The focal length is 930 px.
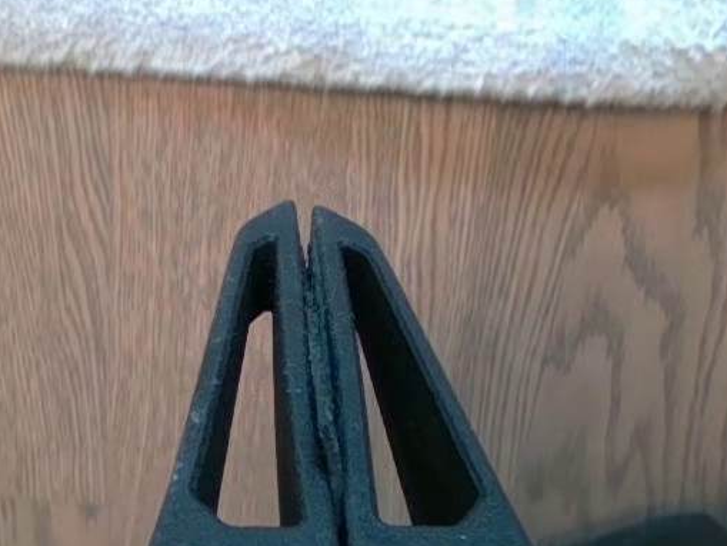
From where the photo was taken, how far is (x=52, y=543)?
58.7cm

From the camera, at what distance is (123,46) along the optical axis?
0.453 meters

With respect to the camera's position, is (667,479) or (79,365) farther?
(667,479)

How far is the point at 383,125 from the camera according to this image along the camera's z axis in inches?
19.47

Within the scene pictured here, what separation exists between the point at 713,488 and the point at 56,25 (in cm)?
47.3

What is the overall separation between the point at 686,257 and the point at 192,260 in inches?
10.70

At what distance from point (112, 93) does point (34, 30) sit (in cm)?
5.0

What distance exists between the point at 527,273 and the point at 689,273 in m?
0.088

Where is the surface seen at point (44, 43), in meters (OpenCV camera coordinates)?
(-0.159, -0.115, 0.448)

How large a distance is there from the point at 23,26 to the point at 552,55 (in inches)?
10.12

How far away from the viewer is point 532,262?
0.534 m

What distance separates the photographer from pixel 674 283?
0.546m

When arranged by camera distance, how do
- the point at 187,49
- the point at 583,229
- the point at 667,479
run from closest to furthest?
1. the point at 187,49
2. the point at 583,229
3. the point at 667,479

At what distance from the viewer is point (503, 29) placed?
458mm

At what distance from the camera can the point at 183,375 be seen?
0.546 metres

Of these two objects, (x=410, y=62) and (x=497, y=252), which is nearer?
(x=410, y=62)

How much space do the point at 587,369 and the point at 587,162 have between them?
12.6 centimetres

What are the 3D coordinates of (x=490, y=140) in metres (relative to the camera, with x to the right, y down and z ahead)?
(0.064, -0.069, 0.503)

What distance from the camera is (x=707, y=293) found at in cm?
55.0

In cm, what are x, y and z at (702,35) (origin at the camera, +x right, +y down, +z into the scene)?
(15.5, -11.1, 46.3)

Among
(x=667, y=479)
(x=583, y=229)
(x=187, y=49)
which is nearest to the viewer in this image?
(x=187, y=49)

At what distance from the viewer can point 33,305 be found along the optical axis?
51.6 cm

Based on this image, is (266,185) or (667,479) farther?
(667,479)
